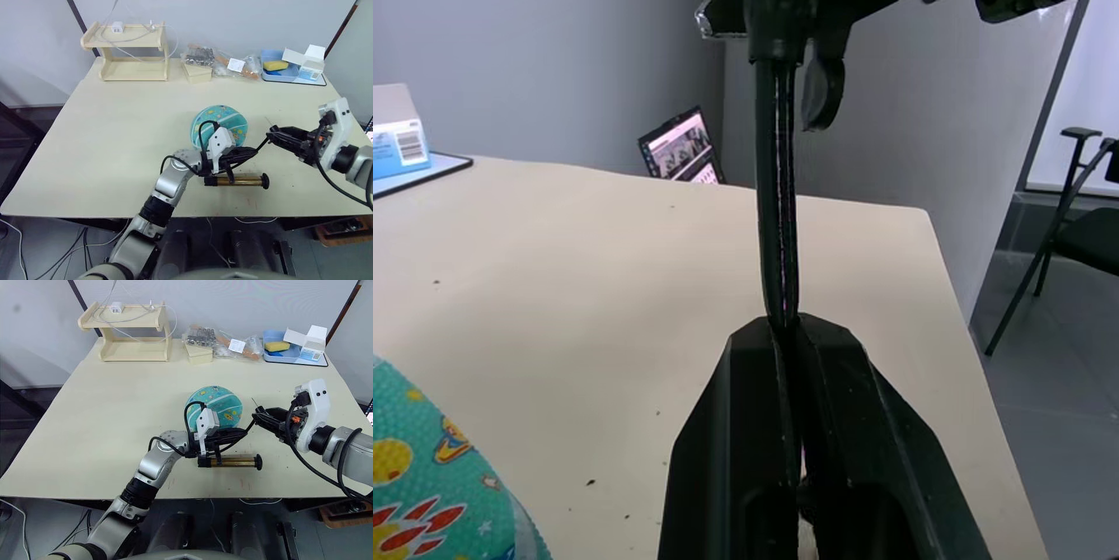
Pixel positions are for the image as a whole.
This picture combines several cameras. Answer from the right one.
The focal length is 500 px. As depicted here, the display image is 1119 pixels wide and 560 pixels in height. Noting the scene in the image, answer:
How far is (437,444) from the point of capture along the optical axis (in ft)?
0.432

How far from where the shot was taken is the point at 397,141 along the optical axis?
542 mm

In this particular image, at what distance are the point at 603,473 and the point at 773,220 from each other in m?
0.184

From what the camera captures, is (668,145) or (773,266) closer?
(773,266)

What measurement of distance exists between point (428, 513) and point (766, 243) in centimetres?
10.7

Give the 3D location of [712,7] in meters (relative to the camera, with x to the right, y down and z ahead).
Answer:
(-0.008, -0.068, 0.125)

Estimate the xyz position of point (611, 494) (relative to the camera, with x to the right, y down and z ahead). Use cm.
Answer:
(-6.0, 9.6, 22.2)

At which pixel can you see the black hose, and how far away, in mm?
(776, 193), 95 mm

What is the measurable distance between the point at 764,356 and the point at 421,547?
0.340ft

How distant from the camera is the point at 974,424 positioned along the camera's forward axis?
11.07 inches

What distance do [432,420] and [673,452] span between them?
0.339 ft

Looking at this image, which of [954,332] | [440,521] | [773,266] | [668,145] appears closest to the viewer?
[773,266]

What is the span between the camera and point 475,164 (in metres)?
0.637

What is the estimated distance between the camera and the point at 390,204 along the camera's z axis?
504 mm

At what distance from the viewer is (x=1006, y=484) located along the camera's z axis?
24.7 cm

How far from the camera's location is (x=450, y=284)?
367mm

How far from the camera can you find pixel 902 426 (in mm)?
67

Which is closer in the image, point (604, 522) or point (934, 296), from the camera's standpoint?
point (604, 522)
